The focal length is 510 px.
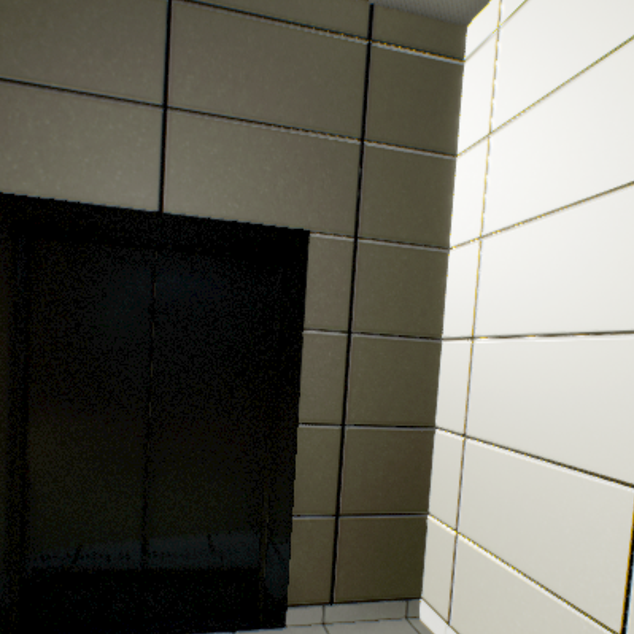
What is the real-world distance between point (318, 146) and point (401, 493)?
191cm

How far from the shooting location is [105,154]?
97.6 inches

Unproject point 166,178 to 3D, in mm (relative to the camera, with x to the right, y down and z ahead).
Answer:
(-733, -645, 2549)

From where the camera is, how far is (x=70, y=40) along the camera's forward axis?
2.47 m

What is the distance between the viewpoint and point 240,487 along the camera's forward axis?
2651 mm

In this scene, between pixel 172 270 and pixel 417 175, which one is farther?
pixel 417 175

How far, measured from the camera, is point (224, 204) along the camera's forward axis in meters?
2.62

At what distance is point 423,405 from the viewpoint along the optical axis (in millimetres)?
2854

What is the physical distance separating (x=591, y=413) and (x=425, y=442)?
3.71 feet

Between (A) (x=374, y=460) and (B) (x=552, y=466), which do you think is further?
(A) (x=374, y=460)

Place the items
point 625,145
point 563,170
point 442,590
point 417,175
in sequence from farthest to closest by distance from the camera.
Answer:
point 417,175 → point 442,590 → point 563,170 → point 625,145

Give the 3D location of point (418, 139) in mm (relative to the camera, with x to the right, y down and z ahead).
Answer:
(538, -925, 2937)

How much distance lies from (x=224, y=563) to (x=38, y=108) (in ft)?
7.89

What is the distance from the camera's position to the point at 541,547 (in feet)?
6.47

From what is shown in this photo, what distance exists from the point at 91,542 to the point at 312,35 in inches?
111

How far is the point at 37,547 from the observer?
92.4 inches

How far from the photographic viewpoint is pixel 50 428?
2.41 meters

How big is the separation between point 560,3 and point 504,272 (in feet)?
3.51

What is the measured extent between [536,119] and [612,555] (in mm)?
1780

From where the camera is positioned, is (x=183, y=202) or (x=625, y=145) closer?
(x=625, y=145)

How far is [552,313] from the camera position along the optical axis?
2111 millimetres

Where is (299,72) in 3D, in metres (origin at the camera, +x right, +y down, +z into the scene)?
(-0.10, -1.20, 2.77)

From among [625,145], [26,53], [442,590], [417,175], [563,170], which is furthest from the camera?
[417,175]
